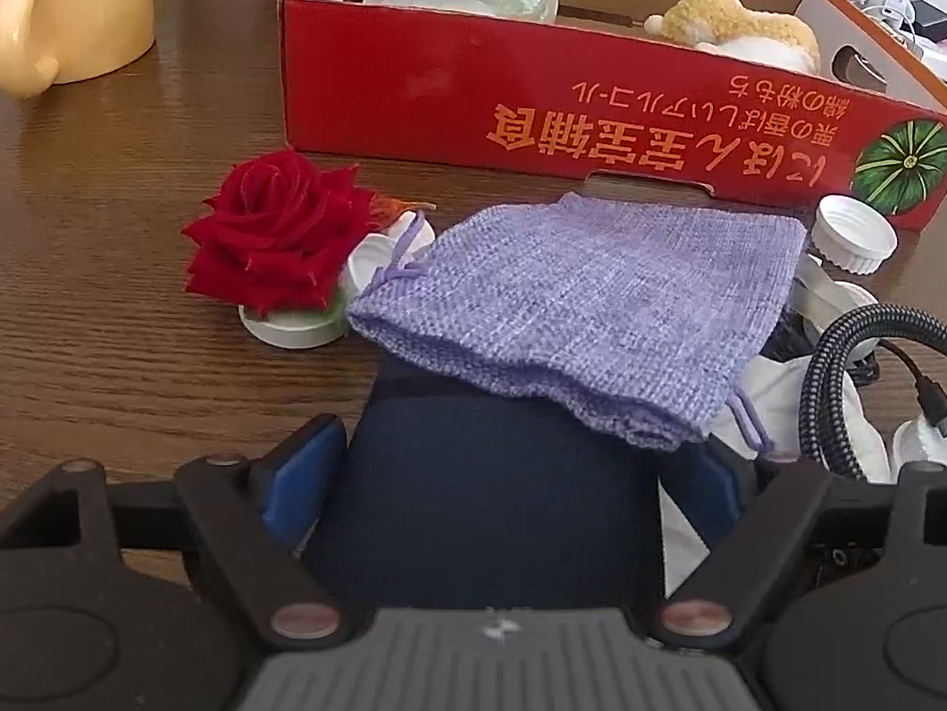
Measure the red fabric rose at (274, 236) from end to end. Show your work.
Physical size ~ 4.8 cm
Opposite edges: (251, 309), (301, 155)
Apparent size = sqrt((301 - 251)**2 + (309 - 155)**2) = 162 px
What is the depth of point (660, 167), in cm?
28.4
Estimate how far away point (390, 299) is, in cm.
15.5
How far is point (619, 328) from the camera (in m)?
0.144
